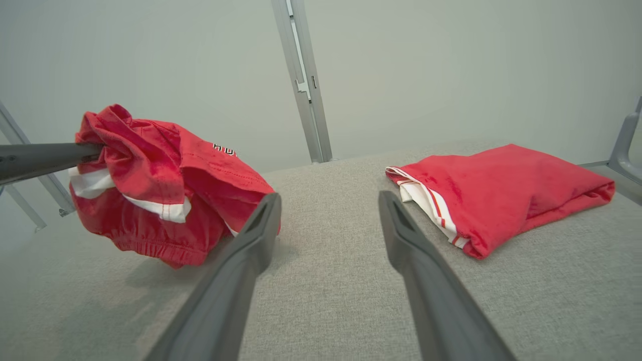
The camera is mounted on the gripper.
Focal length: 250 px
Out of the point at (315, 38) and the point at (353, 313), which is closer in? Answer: The point at (353, 313)
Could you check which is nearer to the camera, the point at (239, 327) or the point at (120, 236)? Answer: The point at (239, 327)
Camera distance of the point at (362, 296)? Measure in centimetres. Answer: ~23.0 cm
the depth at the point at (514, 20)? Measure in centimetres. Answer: ~61.9 cm
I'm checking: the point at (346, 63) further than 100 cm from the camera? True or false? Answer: False
